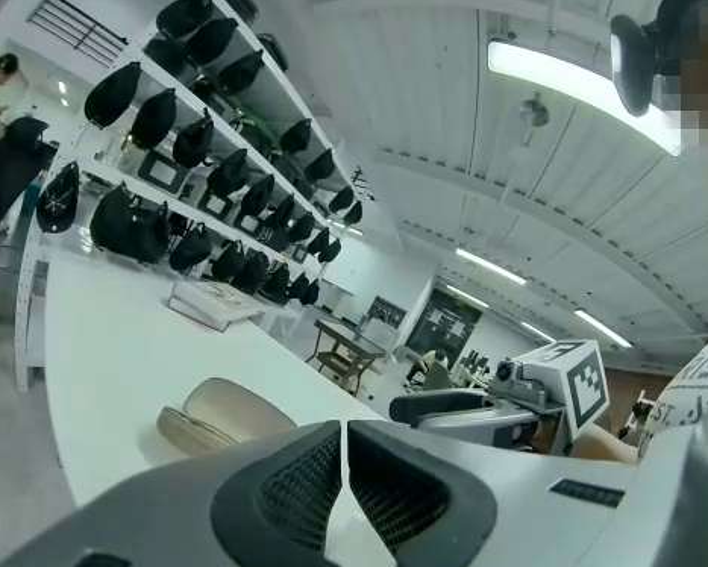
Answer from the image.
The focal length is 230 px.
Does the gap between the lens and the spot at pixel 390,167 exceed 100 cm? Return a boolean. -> True
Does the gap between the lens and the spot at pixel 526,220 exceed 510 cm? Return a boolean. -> False
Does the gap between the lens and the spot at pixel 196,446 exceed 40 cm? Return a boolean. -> False
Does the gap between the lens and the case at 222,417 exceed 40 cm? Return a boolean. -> False
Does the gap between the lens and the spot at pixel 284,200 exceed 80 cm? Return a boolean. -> True
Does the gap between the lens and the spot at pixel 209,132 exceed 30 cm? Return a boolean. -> True
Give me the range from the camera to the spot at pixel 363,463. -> 8.4 cm.
